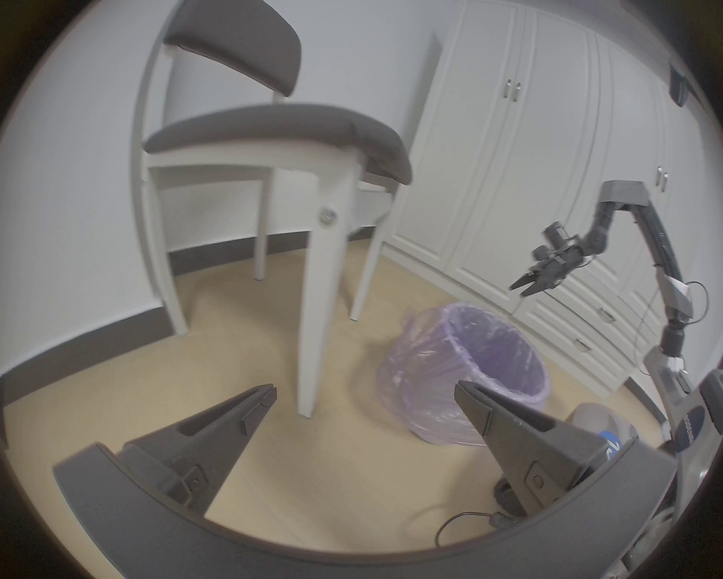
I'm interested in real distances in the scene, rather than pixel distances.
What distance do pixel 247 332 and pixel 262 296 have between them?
0.517 ft

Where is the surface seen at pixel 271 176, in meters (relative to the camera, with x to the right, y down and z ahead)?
(-0.251, -0.322, 0.477)

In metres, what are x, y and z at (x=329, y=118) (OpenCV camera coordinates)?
(-0.019, -0.108, 0.097)

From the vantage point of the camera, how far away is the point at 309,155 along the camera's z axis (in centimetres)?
11.7

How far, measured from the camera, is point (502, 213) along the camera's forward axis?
2.295 ft

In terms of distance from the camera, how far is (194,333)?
1.297 ft

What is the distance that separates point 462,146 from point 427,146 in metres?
0.17

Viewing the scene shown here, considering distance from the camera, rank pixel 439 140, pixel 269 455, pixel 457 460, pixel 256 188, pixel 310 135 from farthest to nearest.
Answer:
pixel 439 140
pixel 256 188
pixel 457 460
pixel 269 455
pixel 310 135

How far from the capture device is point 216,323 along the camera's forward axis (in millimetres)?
445

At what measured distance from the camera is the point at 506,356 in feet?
1.11

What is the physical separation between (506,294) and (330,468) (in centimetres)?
95.0

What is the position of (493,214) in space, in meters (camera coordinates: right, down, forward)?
(0.588, -0.334, 0.728)

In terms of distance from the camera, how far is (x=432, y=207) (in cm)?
89.0

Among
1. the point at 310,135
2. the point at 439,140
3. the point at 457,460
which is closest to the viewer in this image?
the point at 310,135

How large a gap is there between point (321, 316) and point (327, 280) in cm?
4.2

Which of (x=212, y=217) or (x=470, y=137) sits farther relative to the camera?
(x=470, y=137)

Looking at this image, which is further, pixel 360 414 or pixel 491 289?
pixel 491 289

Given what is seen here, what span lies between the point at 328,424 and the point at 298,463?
93 millimetres

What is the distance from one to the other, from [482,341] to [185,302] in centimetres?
79.2

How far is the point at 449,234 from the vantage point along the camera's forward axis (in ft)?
2.89

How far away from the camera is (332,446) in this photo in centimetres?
29.9

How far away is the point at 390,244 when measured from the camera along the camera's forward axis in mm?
1101

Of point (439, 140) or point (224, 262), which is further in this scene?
point (439, 140)
